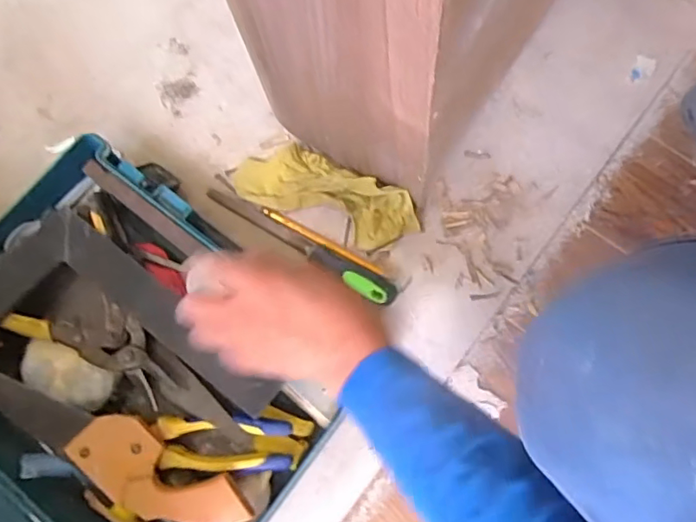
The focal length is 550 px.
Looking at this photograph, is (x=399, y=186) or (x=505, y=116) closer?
(x=399, y=186)

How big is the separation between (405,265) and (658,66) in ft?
1.34

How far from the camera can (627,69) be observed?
660 millimetres

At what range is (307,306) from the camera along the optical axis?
16.46 inches

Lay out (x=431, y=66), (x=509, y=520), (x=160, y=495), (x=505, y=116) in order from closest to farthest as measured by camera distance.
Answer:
1. (x=509, y=520)
2. (x=431, y=66)
3. (x=160, y=495)
4. (x=505, y=116)

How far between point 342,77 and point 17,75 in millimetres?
488

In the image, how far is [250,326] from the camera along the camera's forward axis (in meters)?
0.42

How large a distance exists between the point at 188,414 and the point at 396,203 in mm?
309

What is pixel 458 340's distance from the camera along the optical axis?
608 mm

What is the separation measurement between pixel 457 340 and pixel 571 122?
30.5 cm

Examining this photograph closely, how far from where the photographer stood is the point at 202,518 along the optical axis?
1.672ft

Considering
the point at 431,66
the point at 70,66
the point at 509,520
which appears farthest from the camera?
the point at 70,66

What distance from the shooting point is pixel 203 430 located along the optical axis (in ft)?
1.78

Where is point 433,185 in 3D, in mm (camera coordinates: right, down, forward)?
(102, -90, 643)

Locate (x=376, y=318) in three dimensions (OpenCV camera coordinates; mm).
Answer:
(33, 65, 615)

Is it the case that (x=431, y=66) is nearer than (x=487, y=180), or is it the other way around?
(x=431, y=66)

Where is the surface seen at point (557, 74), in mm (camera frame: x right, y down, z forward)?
(261, -232, 664)

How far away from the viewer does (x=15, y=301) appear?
597mm

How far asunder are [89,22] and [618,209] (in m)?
0.71

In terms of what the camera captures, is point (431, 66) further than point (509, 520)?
Yes

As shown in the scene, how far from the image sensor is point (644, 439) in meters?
0.22

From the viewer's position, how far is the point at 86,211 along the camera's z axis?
632 mm

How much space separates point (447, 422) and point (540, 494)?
0.07m
